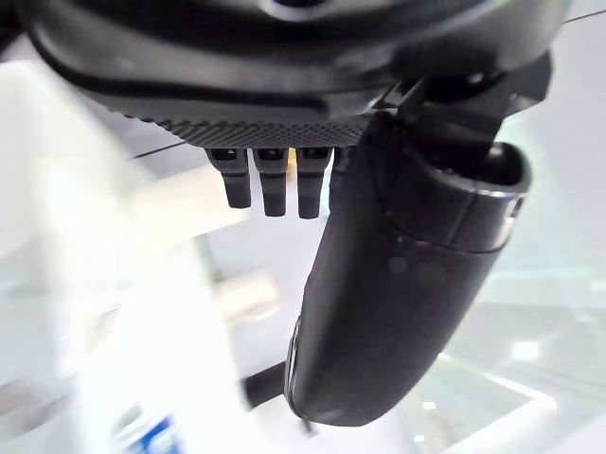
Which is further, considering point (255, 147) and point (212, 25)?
point (255, 147)

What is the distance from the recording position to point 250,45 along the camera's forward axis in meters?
0.042

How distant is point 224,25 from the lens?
0.130 feet

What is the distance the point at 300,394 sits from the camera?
78 mm

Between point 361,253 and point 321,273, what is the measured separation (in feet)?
0.047

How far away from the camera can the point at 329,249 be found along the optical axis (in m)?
0.060

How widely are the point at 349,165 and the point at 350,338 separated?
0.035 metres

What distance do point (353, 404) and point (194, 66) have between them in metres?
0.078

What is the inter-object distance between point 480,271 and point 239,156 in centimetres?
11.5

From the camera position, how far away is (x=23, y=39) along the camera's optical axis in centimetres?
22.0

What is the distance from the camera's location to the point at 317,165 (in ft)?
0.449

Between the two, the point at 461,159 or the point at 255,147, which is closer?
the point at 461,159

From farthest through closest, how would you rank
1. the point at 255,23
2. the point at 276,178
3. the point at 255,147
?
the point at 276,178 > the point at 255,147 > the point at 255,23

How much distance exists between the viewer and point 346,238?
54 millimetres

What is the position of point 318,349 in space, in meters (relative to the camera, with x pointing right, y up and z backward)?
(0.000, -0.026, -0.066)

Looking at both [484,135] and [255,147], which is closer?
[484,135]

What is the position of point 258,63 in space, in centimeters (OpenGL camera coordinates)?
(-0.9, 2.6, -4.4)

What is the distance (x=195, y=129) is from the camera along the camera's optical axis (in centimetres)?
7.0

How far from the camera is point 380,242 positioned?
1.91 inches

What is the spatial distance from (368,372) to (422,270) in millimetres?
29

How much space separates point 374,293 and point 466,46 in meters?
0.040

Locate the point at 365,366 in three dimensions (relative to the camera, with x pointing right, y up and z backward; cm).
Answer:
(1.0, -2.8, -6.3)

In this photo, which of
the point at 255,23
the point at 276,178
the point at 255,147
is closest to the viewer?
the point at 255,23
